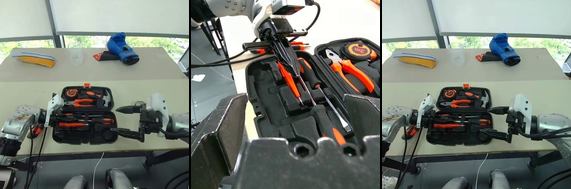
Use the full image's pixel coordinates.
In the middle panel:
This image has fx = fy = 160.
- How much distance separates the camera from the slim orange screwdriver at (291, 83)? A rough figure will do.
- Roughly 27 centimetres.
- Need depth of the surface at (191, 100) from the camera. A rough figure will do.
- 132 centimetres or so.
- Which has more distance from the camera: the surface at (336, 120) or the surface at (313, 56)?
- The surface at (313, 56), by depth.
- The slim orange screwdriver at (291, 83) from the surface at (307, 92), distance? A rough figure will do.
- ~3 centimetres
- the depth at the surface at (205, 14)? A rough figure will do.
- Maybe 27 centimetres.
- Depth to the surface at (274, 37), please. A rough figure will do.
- Depth: 26 centimetres.
